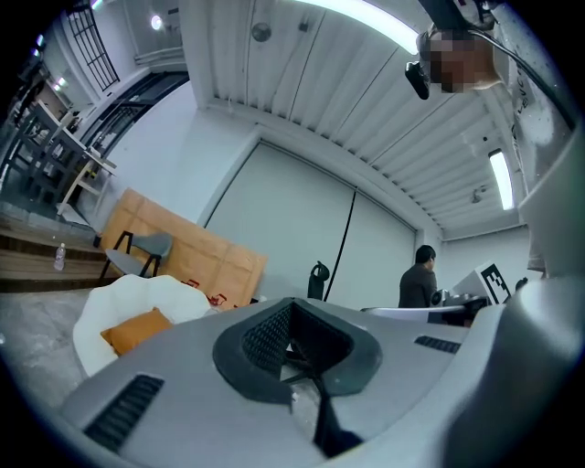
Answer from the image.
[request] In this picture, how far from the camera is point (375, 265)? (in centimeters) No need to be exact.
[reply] Roughly 190 cm.
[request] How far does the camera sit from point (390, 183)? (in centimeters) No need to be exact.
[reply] Roughly 199 cm.
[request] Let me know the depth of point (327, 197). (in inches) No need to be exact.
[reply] Roughly 76 in.
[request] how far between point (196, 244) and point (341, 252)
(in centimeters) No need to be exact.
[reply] Roughly 174 cm.
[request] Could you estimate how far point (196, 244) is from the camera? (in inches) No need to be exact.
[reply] Roughly 47 in.
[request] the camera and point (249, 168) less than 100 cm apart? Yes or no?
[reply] No.
